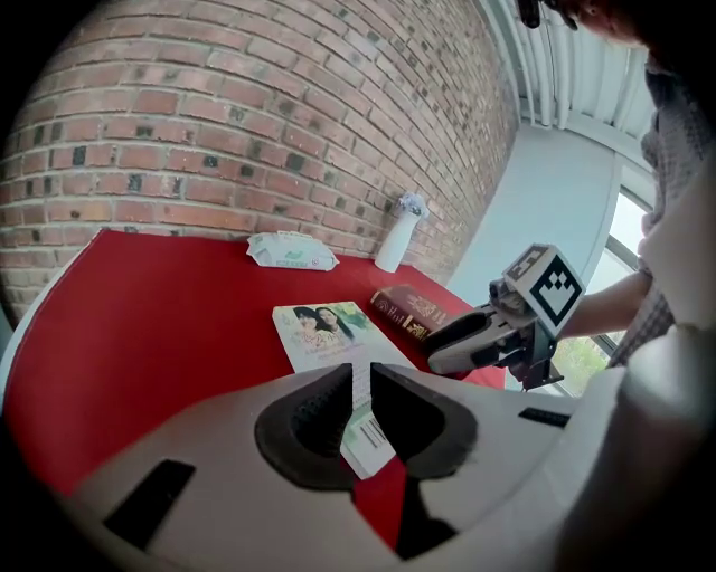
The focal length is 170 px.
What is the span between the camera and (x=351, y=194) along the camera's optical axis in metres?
0.50

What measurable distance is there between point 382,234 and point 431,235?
41.5 cm

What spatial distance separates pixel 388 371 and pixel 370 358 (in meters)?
0.12

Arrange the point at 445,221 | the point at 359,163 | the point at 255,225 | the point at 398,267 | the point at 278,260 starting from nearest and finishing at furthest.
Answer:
1. the point at 278,260
2. the point at 255,225
3. the point at 359,163
4. the point at 398,267
5. the point at 445,221

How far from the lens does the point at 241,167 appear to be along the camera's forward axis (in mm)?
286

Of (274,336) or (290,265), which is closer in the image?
(274,336)

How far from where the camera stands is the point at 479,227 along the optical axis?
1405 mm

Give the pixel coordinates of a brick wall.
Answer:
(225,123)

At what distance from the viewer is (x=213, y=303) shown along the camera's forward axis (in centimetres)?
18.3

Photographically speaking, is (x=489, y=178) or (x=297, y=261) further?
(x=489, y=178)

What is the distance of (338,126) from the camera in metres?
0.35

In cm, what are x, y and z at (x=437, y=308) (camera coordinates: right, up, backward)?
(17.7, -6.0, -36.6)

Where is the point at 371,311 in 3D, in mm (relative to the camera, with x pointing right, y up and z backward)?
(23, -57, -335)

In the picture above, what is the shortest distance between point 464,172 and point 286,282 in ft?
3.62

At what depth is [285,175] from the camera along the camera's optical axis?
358 mm

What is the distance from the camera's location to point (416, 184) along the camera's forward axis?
2.092 feet

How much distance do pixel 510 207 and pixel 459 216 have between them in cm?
78.3

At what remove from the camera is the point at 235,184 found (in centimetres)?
30.0
